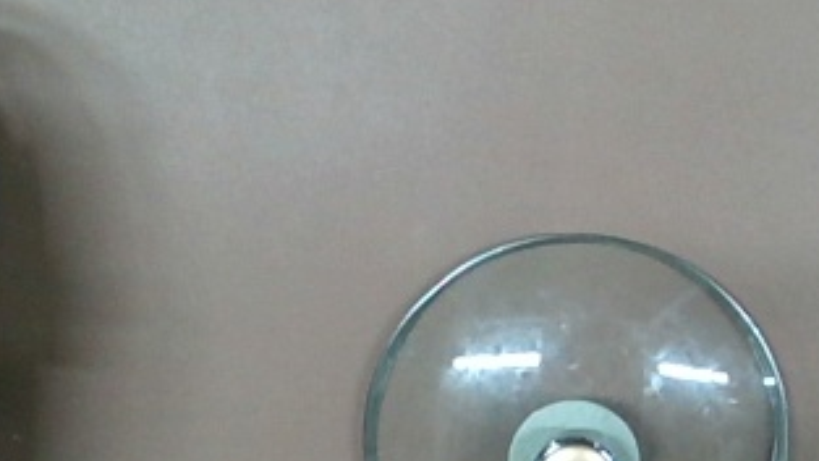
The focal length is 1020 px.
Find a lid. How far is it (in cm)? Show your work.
Pixel: (692, 409)
Edges: (362, 440), (788, 440)
Apparent size = 788 - 362 = 426 px
True size ≈ 24.2 cm
Distance = focal length * true size / apparent size = 1020 * 24.2 / 426 = 57.9 cm
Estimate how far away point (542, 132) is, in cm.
55.2
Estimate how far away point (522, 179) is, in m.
0.56
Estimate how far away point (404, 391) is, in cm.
57.7
